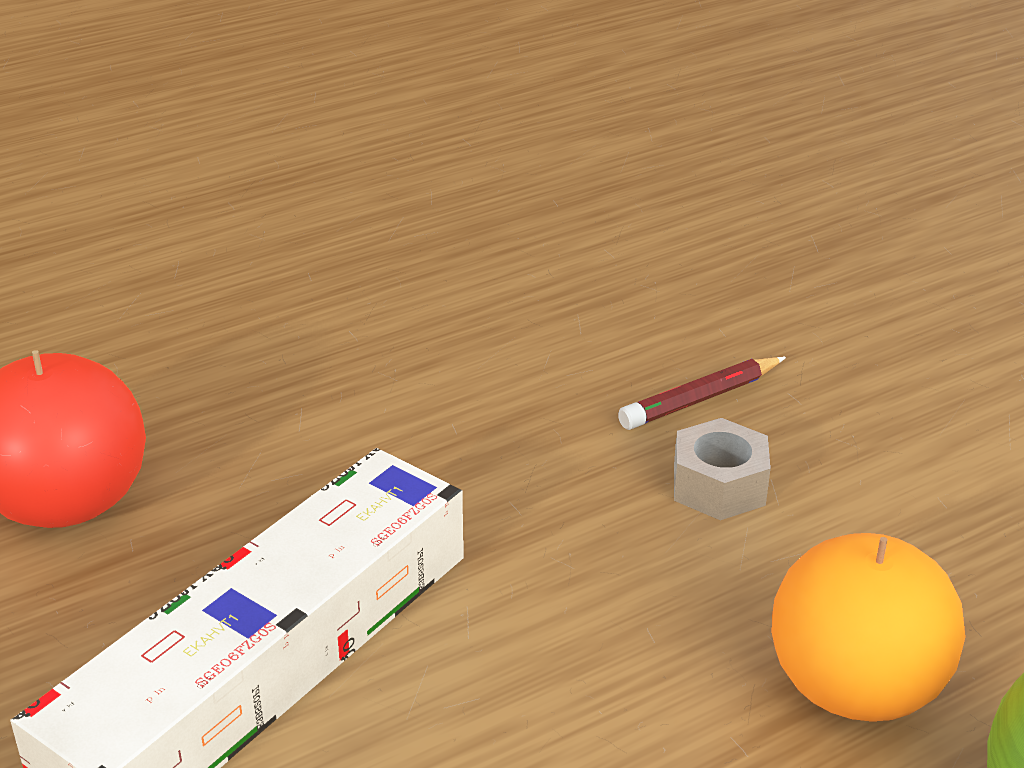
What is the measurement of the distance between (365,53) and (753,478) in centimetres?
50.7

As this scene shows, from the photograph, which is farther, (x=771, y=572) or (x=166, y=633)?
(x=771, y=572)

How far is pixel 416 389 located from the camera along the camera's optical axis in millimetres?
714

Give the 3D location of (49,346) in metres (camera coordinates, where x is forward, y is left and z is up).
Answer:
(0.742, 0.223, 0.018)

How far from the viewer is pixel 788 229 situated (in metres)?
0.836

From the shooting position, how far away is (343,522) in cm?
58.1

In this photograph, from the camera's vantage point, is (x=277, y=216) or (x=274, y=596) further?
(x=277, y=216)

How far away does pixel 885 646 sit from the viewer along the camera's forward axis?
513mm

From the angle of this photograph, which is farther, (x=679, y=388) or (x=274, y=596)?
(x=679, y=388)

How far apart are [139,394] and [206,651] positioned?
0.214 m

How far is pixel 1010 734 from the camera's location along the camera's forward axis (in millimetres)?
478

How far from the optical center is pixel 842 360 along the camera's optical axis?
28.93 inches

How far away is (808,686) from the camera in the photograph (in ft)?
1.746

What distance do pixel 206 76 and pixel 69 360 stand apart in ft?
1.376

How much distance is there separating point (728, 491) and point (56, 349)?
332mm

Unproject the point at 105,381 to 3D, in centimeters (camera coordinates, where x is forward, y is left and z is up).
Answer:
(61.6, 16.3, 0.1)

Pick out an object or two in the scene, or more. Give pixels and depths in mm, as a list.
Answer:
- pencil [694, 392]: 699 mm

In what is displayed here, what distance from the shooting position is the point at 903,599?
20.39 inches
